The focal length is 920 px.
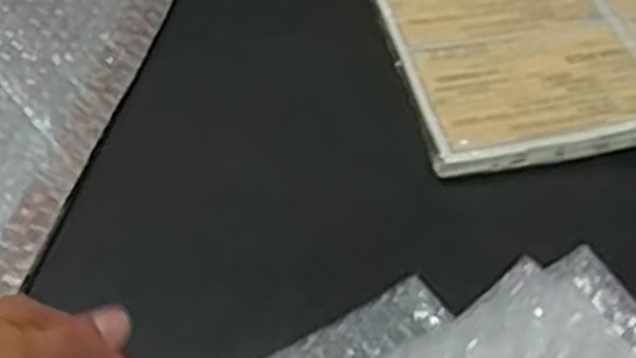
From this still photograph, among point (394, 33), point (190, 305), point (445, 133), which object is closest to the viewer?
point (190, 305)

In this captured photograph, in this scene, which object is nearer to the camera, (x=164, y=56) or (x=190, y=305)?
(x=190, y=305)

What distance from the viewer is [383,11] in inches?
24.90

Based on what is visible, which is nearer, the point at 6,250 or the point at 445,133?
the point at 6,250

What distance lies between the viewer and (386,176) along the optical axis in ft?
1.75

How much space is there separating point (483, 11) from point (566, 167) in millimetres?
151

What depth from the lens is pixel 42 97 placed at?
560mm

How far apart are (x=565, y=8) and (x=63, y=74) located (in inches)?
13.20

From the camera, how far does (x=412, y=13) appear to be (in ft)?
2.07

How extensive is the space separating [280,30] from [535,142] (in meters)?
0.19

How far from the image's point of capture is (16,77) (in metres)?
0.56

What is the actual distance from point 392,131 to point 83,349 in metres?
0.24

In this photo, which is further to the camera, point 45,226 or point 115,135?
point 115,135

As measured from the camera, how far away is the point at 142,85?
1.949 ft

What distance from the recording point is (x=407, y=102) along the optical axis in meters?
0.57

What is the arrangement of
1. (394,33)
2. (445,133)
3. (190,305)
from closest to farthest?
1. (190,305)
2. (445,133)
3. (394,33)

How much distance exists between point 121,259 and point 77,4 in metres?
0.20

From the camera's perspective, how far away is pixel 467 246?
1.636ft

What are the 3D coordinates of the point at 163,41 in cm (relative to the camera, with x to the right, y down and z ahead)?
(-10.5, -9.3, 62.1)

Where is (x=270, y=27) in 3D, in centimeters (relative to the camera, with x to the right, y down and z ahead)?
(-3.2, -10.2, 62.3)

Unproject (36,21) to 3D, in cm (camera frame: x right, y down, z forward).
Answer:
(-18.3, -10.3, 59.5)

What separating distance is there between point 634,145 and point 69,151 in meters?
0.33

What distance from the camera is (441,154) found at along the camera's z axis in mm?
540
